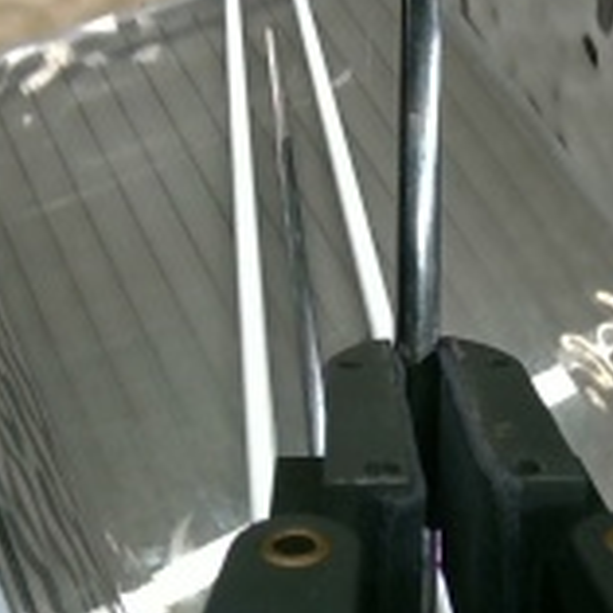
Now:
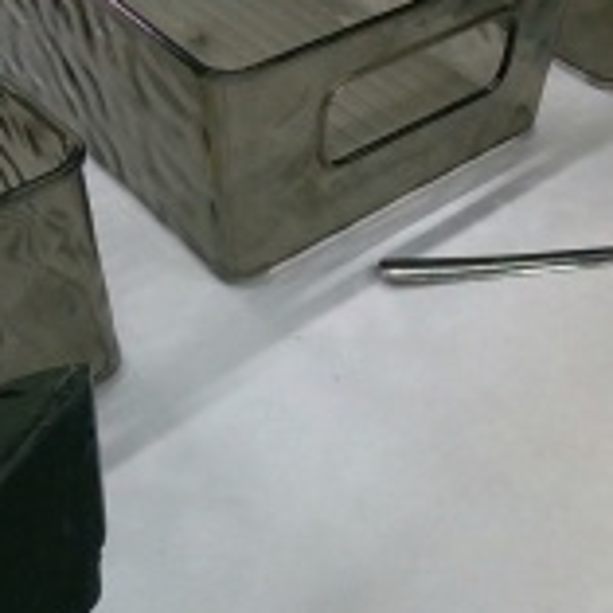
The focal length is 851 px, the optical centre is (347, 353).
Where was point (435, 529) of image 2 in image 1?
out of view
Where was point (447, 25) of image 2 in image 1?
out of view
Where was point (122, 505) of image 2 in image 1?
out of view
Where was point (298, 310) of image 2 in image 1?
out of view
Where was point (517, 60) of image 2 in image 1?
out of view
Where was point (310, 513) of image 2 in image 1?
out of view
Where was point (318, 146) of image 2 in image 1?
out of view
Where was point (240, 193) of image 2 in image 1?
out of view
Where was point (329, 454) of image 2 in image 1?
out of view
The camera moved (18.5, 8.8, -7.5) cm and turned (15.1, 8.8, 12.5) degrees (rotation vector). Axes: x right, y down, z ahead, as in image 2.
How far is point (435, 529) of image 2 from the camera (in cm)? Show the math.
Match in image 1: out of view, so can't triangulate
Estimated depth ≈ 21.8 cm
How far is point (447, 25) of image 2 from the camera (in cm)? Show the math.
Match in image 1: out of view, so can't triangulate
Estimated depth ≈ 25.5 cm
